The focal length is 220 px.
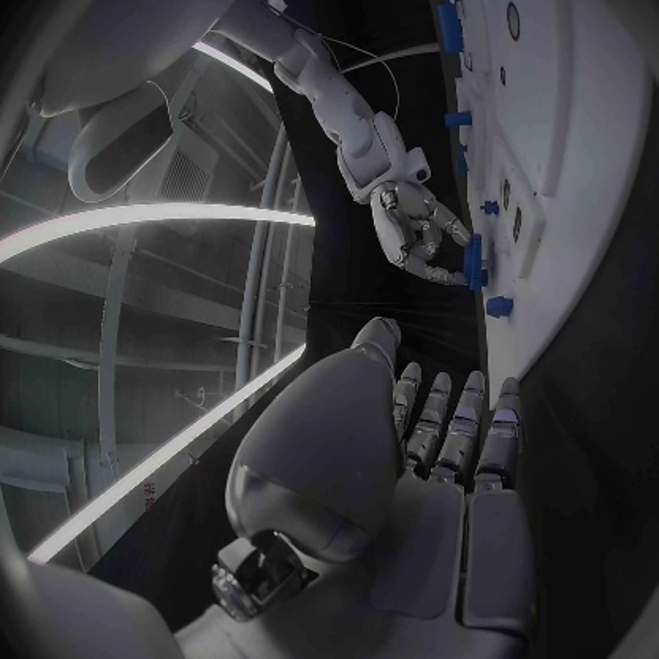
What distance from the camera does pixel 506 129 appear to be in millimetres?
98

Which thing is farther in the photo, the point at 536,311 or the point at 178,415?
the point at 178,415

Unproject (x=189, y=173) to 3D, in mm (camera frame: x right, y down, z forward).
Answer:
(-1753, -1522, 2126)

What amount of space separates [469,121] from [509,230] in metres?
0.137

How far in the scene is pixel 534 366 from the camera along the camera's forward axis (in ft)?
0.324

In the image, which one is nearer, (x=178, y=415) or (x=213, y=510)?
(x=213, y=510)

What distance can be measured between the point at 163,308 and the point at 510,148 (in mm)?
2287

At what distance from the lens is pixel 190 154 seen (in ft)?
6.882

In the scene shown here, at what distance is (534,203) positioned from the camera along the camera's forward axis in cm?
7.7

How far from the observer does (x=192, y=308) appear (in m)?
1.904

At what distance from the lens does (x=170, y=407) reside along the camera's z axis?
2.035 m

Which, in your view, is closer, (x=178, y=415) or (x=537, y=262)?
(x=537, y=262)

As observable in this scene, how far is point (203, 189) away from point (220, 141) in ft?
2.106

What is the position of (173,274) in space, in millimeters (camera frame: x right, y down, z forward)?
(-1628, -454, 1927)

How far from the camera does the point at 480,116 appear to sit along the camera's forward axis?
14.2cm

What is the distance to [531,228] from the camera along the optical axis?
0.262ft

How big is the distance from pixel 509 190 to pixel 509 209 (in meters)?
0.011
